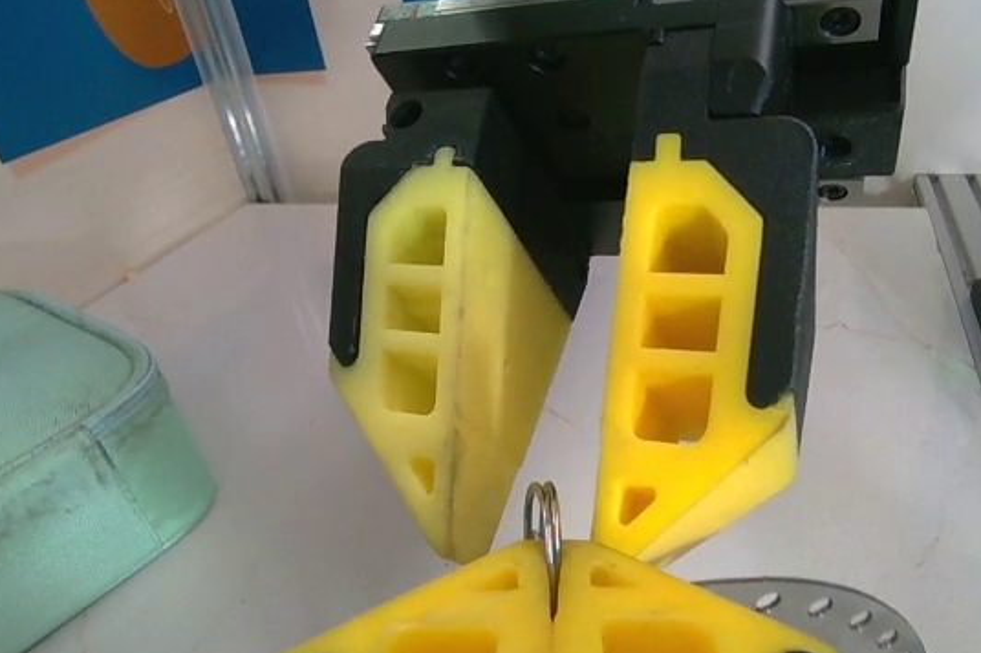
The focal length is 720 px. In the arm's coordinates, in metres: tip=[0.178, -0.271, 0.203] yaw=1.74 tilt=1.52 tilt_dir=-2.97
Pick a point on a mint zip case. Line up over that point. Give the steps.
Mint zip case: pixel (50, 480)
Where the gripper would land: below the picture
Error right in the picture ≈ -0.238 m
Error up in the picture ≈ 0.174 m
Picture right, in the arm's axes = (cos(yaw), sin(yaw)) = (cos(1.74), sin(1.74)) = (-0.168, 0.986)
Picture up, in the arm's axes = (-sin(yaw), cos(yaw)) = (-0.986, -0.168)
Move = error right * picture right + error up * picture up = -0.238 * (-0.168, 0.986) + 0.174 * (-0.986, -0.168) = (-0.132, -0.264) m
New position = tip + move = (0.178, -0.271) + (-0.132, -0.264) = (0.046, -0.535) m
Length of the move = sqrt((-0.132)^2 + (-0.264)^2) = 0.295 m
Already lined up (within 0.02 m)? 0.295 >= 0.02, so no
